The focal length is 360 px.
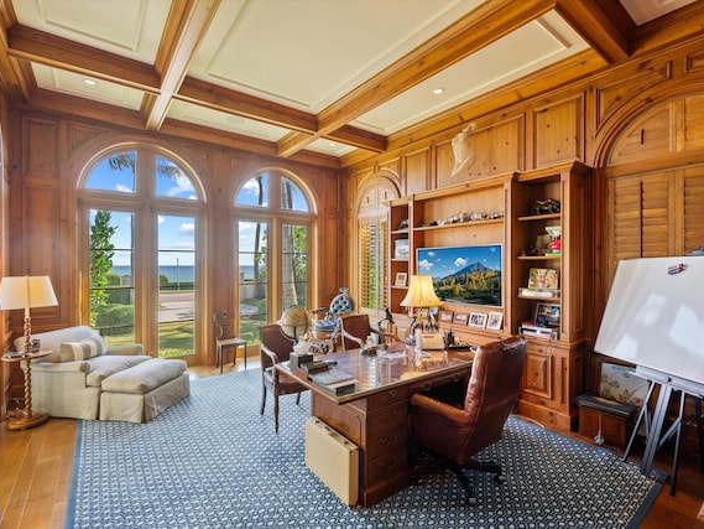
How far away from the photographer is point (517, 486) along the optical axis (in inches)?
97.2

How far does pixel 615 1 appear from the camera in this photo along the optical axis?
272 cm

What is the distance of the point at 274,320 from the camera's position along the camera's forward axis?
19.9 ft

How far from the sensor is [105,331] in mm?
4701

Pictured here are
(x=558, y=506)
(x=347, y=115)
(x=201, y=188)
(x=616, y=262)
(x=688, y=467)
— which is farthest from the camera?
(x=201, y=188)

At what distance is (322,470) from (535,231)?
3.21m

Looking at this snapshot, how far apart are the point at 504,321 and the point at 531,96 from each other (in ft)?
7.96

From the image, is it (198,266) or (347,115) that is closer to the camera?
(347,115)

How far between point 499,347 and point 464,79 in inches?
115

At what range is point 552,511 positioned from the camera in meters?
2.23

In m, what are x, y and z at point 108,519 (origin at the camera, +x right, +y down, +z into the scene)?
(-1.47, 1.54, 2.14)

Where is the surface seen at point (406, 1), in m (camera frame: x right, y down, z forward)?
(0.40, -1.93, 2.62)

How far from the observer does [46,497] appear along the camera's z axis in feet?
7.66

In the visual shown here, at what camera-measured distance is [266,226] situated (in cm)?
603

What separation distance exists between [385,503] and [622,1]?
158 inches

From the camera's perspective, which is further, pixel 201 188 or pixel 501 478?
pixel 201 188

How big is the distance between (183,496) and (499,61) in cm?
441

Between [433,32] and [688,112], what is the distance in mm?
2173

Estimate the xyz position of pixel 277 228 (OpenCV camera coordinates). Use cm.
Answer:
(-127, -62, 609)

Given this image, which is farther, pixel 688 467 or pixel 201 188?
pixel 201 188

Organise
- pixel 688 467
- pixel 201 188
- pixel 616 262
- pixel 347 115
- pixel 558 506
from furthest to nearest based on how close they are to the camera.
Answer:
pixel 201 188
pixel 347 115
pixel 616 262
pixel 688 467
pixel 558 506

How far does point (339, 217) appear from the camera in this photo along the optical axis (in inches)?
262

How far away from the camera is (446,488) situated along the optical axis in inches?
96.4
